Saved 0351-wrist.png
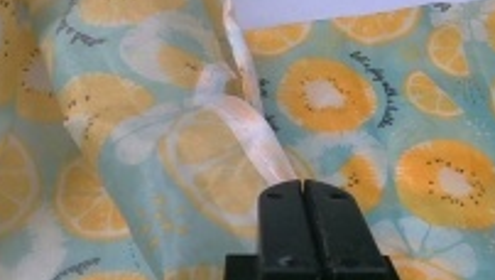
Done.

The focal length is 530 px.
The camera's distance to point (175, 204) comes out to 152 millimetres.
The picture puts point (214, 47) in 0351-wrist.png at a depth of 197 millimetres.
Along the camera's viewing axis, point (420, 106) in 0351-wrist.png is 254 millimetres out.
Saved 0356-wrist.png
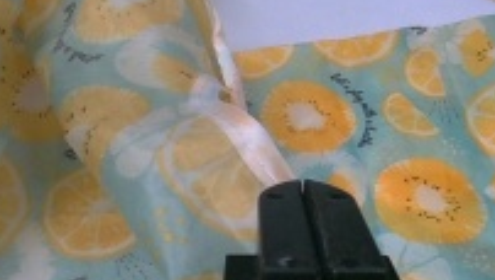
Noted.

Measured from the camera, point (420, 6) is 341 millimetres away.
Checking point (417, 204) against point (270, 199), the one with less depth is point (270, 199).
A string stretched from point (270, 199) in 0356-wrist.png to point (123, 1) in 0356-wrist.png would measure 123 millimetres.
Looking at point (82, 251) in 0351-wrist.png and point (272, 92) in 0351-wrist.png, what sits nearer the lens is point (82, 251) in 0351-wrist.png.
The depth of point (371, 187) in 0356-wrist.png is 238 millimetres.
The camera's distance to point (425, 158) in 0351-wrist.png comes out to 234 millimetres.
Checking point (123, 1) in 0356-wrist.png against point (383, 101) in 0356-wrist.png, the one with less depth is point (123, 1) in 0356-wrist.png.
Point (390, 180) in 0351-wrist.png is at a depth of 226 millimetres.
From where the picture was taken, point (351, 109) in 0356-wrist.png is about 271 millimetres away.
